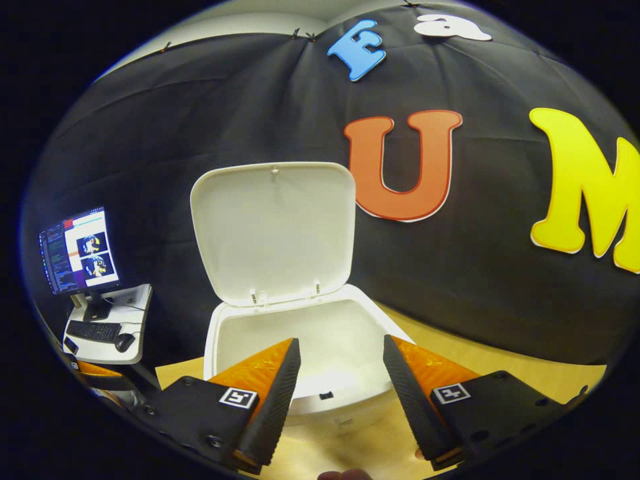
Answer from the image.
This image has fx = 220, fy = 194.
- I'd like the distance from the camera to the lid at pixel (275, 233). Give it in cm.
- 24.7 centimeters
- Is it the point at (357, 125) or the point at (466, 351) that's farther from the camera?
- the point at (357, 125)
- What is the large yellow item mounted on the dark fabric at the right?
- It is a decorative letter M.
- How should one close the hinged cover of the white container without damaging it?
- Lower it gently along its hinges.
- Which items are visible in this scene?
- The scene contains an open white bin, a monitor, a keyboard, a mouse, a small table, a black curtain, colourful letters and gripper jaws.
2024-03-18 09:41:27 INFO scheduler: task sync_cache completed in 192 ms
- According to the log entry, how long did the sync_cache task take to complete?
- 192 ms
